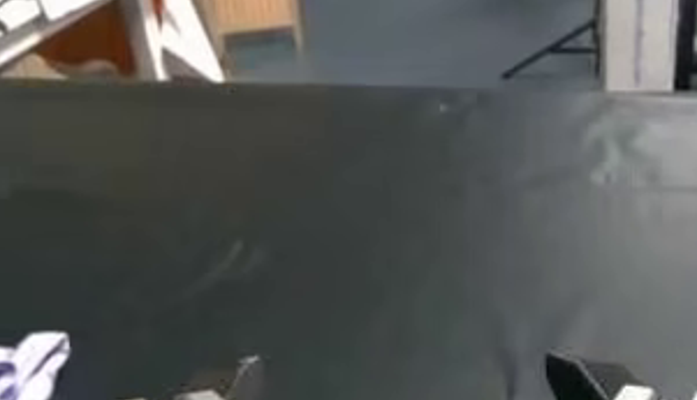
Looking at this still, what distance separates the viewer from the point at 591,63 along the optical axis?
2.48 meters

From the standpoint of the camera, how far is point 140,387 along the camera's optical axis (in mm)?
398

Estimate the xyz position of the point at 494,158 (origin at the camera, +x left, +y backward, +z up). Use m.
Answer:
(-0.104, -0.539, 0.030)

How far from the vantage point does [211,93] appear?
0.69 m

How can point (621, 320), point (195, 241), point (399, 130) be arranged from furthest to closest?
point (399, 130) > point (195, 241) > point (621, 320)

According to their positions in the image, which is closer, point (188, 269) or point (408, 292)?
point (408, 292)

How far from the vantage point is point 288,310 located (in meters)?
0.43

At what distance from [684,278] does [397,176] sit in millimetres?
204

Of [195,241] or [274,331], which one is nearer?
[274,331]

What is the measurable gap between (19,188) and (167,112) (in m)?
0.14

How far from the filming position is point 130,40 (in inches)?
54.30

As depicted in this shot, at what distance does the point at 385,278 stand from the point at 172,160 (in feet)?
0.77

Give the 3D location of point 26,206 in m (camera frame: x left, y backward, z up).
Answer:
(0.238, -0.570, -0.005)

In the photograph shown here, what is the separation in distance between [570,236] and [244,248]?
7.98 inches

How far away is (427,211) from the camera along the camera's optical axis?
1.626 ft

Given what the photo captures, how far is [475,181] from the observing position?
0.52 meters

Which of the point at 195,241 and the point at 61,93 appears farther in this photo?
the point at 61,93

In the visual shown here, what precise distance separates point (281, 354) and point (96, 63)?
1225 mm

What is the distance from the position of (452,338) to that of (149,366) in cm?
16.2

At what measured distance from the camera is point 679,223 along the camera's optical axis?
17.75 inches

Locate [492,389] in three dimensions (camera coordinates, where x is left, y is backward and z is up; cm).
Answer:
(-6.9, -36.4, -9.1)

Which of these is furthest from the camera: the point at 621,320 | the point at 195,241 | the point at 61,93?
the point at 61,93

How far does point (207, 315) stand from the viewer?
43.8 cm
